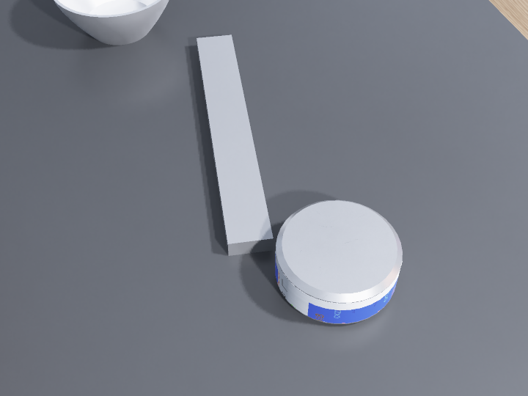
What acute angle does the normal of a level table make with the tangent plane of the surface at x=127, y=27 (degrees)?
27 degrees.
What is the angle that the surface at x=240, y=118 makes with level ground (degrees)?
0 degrees.
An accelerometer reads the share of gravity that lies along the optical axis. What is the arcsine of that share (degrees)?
50 degrees.
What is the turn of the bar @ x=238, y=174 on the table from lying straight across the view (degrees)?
81 degrees.
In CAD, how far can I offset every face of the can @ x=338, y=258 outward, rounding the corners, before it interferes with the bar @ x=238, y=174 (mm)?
6 millimetres.
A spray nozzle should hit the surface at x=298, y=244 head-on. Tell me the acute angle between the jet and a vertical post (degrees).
0 degrees.
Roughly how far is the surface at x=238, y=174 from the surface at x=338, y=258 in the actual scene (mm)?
117 millimetres.
